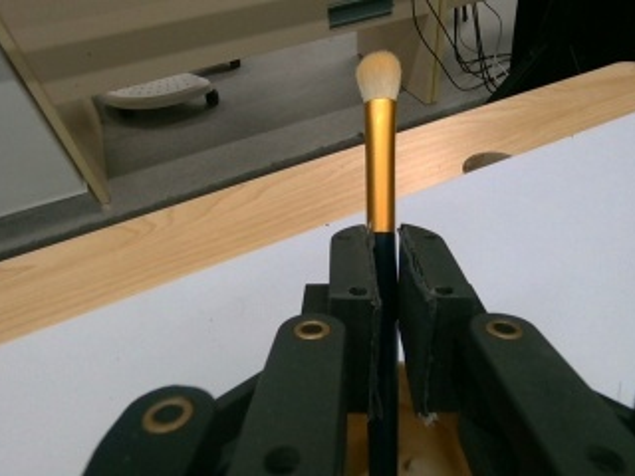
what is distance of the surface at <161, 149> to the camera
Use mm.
1491 mm from the camera.
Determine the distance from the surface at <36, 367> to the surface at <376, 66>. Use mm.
Close to 220 mm.
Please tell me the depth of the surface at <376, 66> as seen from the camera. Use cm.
It's about 10.3 cm away.
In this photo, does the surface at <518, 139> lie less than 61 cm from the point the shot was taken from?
Yes
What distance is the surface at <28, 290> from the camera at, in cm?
28.7 cm from the camera.
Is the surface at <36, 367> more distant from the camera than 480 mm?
No
